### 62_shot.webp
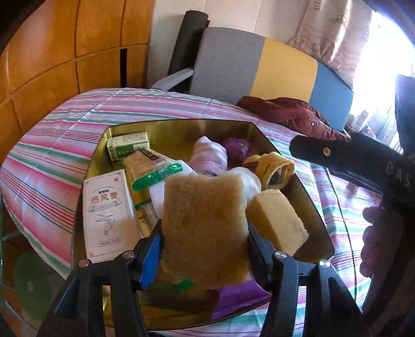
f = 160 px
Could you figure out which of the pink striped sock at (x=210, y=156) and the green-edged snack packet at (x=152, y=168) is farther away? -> pink striped sock
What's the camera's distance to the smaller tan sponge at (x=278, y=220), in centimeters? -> 15.1
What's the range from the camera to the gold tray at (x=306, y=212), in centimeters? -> 18.1
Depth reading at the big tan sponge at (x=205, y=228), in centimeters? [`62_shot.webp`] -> 9.7
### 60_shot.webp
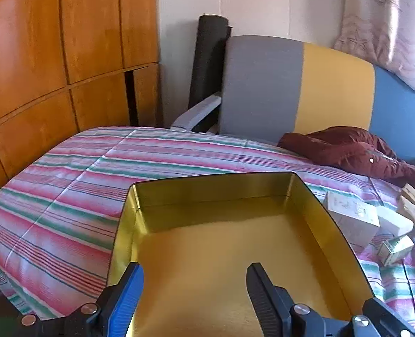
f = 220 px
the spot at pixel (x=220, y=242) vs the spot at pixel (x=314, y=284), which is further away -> spot at pixel (x=220, y=242)
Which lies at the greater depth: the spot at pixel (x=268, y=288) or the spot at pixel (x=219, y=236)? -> spot at pixel (x=219, y=236)
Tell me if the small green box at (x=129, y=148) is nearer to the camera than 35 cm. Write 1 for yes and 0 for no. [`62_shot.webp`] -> 1
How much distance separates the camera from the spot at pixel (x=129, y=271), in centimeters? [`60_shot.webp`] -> 9.6
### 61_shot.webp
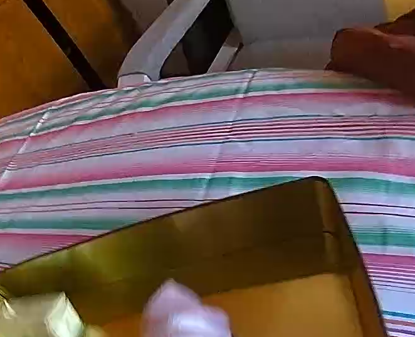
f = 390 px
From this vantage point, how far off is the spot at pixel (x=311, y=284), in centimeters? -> 23.2
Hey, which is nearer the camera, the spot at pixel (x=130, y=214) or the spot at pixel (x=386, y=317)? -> spot at pixel (x=386, y=317)
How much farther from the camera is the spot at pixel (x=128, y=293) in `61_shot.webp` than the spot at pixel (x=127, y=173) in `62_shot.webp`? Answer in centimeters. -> 4.4
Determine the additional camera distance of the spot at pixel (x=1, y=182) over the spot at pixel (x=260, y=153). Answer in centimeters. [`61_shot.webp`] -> 14.7
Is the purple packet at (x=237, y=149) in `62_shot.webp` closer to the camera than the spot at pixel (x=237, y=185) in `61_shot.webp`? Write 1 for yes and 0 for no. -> 1
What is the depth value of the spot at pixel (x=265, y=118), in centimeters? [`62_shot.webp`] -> 42.1
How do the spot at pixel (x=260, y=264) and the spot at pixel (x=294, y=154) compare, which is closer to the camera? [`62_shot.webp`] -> spot at pixel (x=260, y=264)
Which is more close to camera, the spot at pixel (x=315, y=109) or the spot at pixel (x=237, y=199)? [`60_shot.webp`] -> spot at pixel (x=237, y=199)
